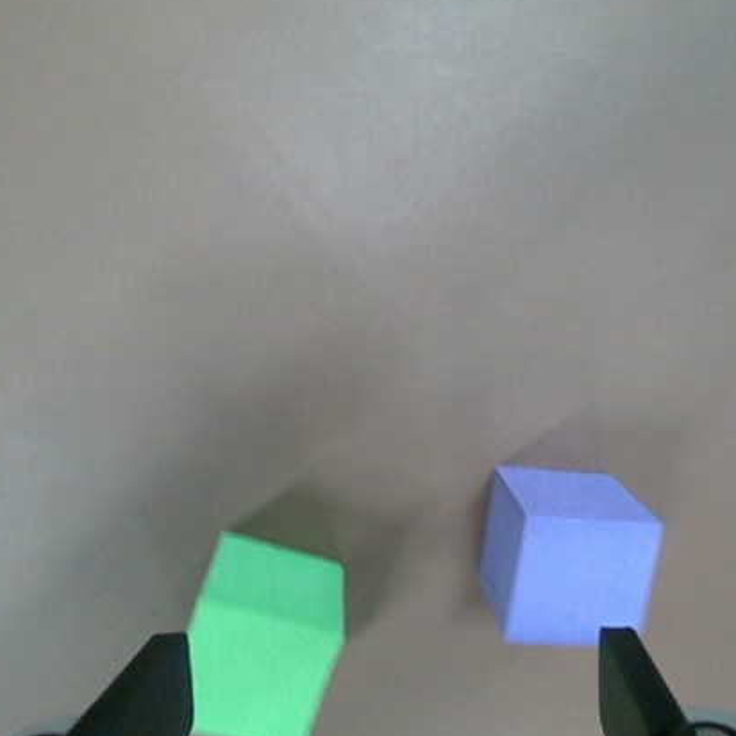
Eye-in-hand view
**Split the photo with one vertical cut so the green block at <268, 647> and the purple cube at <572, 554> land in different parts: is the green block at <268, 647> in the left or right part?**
left

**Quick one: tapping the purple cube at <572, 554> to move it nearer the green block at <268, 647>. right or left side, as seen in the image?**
right

